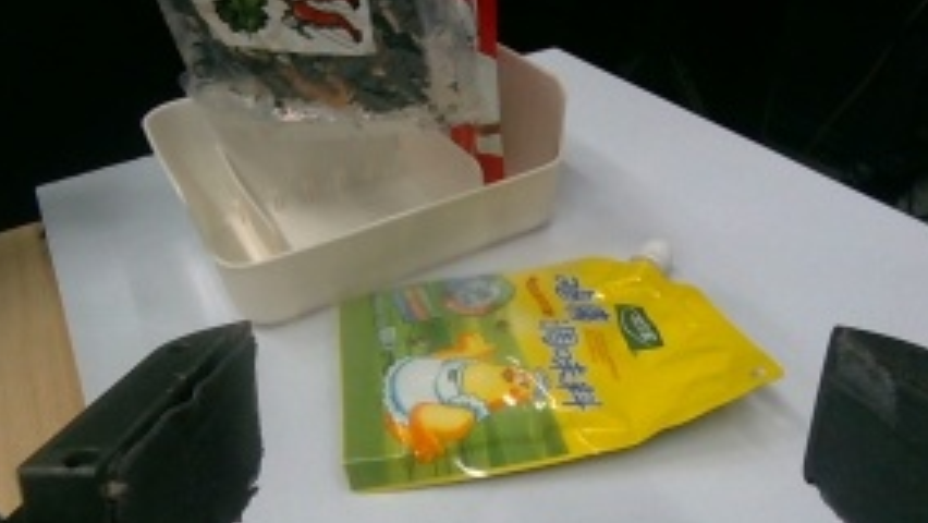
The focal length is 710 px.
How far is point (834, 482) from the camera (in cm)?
8.4
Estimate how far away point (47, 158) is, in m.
1.231
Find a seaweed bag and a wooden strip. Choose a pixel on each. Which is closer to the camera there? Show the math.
Seaweed bag: pixel (524, 371), depth ~ 34.2 cm
Wooden strip: pixel (14, 377), depth ~ 41.9 cm
Compare the depths: 34.2 < 41.9
Answer: seaweed bag
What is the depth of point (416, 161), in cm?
51.7
